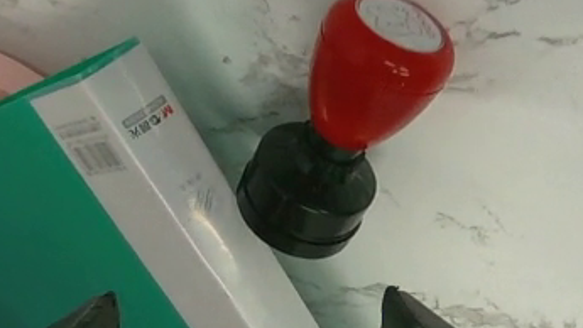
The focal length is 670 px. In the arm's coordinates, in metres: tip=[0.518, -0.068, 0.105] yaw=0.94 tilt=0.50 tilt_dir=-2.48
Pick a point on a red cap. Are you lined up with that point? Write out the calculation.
Red cap: pixel (384, 53)
Where the gripper would land: (348, 154)
Gap right in the picture: about 0.008 m
Gap up in the picture: about 0.035 m
Picture right, in the arm's axes = (cos(yaw), sin(yaw)) = (cos(0.94), sin(0.94)) = (0.590, 0.808)
Picture up, in the arm's axes = (-sin(yaw), cos(yaw)) = (-0.808, 0.590)
Move = gap right * picture right + gap up * picture up = 0.008 * (0.590, 0.808) + 0.035 * (-0.808, 0.590) = (-0.024, 0.027) m
Target = tip + move = (0.518, -0.068) + (-0.024, 0.027) = (0.494, -0.041) m
Length of the move = sqrt((-0.024)^2 + 0.027^2) = 0.036 m
Lined up (within 0.02 m)? 0.036 >= 0.02, so no
